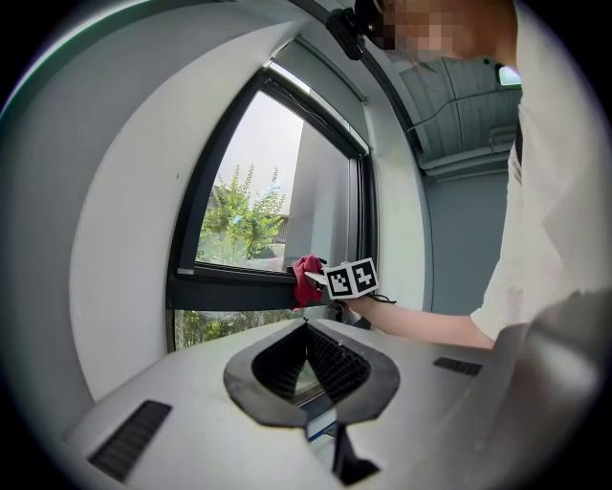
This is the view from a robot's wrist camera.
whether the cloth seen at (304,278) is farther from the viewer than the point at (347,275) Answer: yes
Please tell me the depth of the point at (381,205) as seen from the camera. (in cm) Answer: 70.0 cm
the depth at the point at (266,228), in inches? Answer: 18.9 in
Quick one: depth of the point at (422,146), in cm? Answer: 122.5 cm
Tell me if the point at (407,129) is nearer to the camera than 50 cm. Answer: no
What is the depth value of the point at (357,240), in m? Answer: 0.694 m
